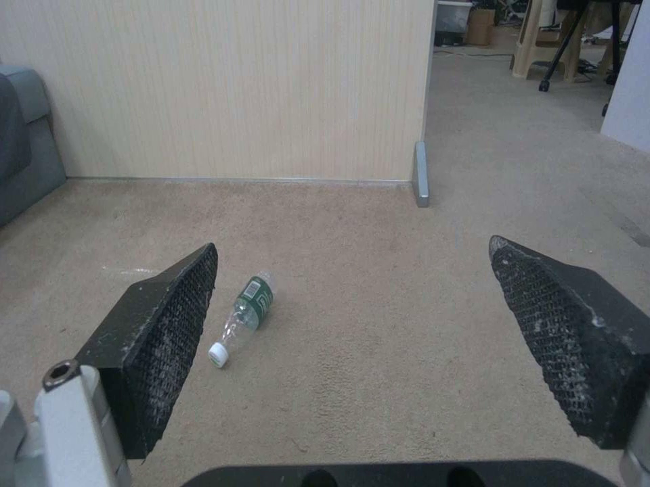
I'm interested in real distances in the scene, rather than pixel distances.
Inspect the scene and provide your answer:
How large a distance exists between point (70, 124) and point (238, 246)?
2.468 feet

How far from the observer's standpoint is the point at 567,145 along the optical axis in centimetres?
127.7

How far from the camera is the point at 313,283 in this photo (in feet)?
2.392

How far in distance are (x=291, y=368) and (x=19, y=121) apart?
3.356 feet

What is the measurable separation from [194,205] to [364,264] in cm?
56.1

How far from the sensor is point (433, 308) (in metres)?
0.660

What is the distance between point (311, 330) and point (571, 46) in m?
2.414

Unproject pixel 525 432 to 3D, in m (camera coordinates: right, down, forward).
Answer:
(0.287, 0.204, 0.475)

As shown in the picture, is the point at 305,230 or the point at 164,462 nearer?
the point at 164,462

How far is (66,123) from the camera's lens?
109.5cm

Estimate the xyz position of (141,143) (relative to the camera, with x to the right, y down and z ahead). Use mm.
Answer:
(-632, -257, 1111)

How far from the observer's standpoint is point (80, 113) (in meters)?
1.080

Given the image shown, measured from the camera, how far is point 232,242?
33.73 inches

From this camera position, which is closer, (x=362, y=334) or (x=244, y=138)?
(x=362, y=334)

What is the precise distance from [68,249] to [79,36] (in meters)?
0.482

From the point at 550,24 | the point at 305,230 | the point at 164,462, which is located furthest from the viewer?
the point at 550,24

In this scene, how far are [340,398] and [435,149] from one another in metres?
0.976

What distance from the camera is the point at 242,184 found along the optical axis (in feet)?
3.631

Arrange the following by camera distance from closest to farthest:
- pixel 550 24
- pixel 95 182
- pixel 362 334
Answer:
1. pixel 362 334
2. pixel 95 182
3. pixel 550 24

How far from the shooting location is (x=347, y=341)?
0.606 m

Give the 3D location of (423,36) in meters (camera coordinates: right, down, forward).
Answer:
(0.271, -0.443, 0.928)

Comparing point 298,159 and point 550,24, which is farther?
point 550,24

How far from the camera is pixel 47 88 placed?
1.050 meters
